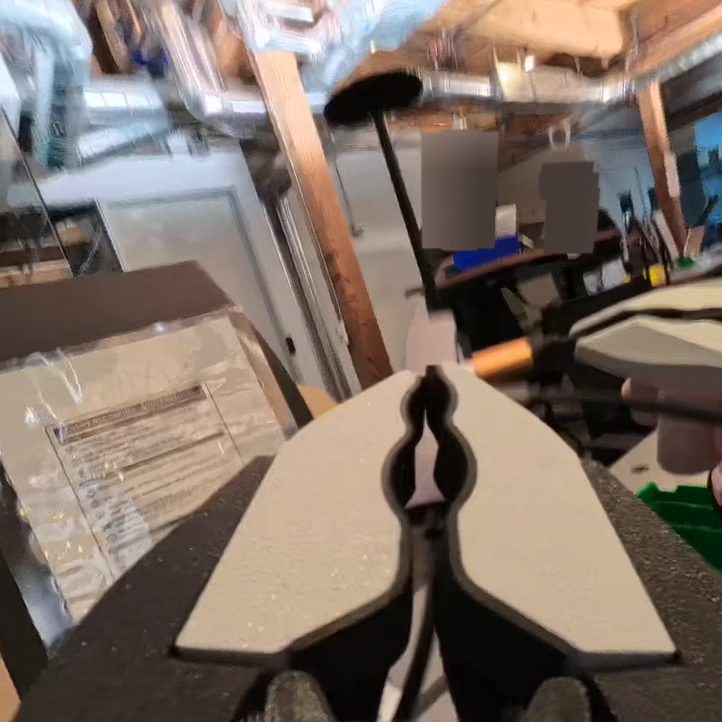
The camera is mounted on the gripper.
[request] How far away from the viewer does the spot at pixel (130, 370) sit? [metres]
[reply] 0.491 metres
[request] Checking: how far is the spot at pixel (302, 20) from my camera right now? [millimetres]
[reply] 3227 millimetres
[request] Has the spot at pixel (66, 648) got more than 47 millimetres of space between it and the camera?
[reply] Yes
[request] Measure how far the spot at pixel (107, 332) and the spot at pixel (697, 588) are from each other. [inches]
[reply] 21.6 inches
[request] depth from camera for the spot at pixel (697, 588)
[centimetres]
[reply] 6.3 centimetres
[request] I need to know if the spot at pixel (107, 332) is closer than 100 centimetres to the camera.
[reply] Yes
